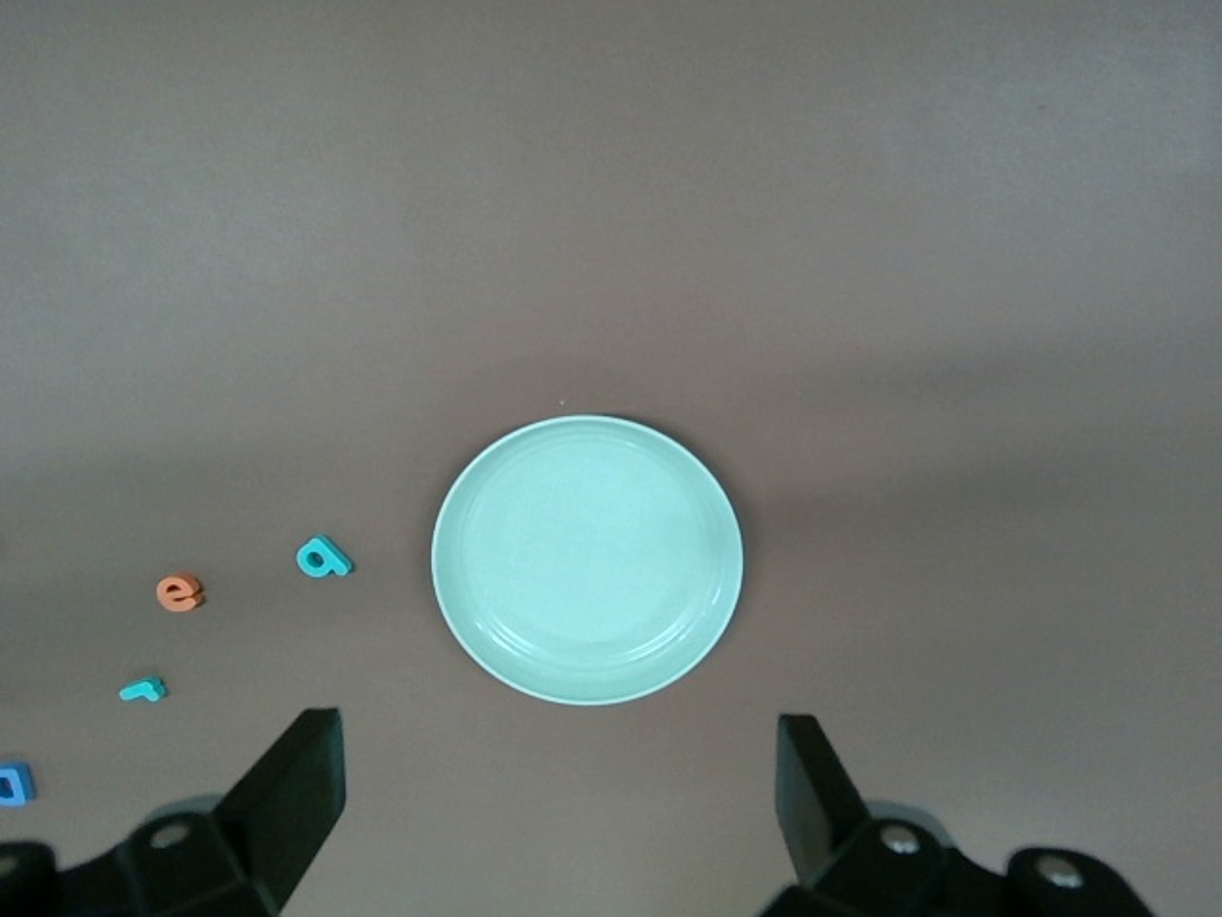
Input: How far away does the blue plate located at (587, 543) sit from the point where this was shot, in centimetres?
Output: The depth is 49.0 cm.
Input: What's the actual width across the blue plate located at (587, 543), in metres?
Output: 0.197 m wide.
